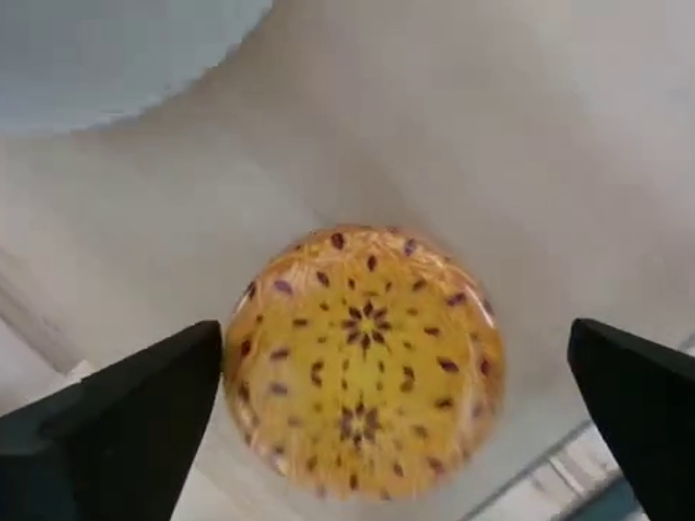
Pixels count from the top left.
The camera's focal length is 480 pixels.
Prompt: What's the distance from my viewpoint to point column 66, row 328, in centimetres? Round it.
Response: around 25 cm

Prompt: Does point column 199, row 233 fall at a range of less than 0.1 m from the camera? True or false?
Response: false

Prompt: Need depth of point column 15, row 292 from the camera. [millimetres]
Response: around 258 mm

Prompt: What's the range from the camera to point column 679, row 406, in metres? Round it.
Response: around 0.07 m

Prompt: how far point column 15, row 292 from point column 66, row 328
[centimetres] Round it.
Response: around 4 cm

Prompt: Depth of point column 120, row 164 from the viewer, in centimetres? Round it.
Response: around 25 cm

